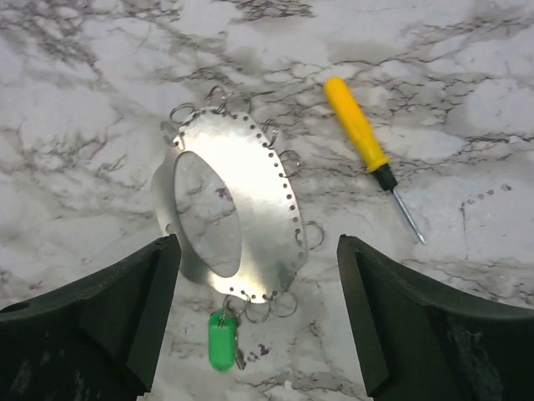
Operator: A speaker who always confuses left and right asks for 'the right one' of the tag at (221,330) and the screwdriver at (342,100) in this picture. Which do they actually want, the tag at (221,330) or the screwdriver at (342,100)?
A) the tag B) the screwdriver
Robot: A)
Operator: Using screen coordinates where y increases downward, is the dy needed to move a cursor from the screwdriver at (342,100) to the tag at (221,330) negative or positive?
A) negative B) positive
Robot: B)
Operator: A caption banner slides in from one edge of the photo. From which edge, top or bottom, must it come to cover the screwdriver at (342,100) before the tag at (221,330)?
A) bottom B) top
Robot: B)
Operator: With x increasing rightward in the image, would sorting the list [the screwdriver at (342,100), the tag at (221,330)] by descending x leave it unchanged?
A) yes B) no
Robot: A)
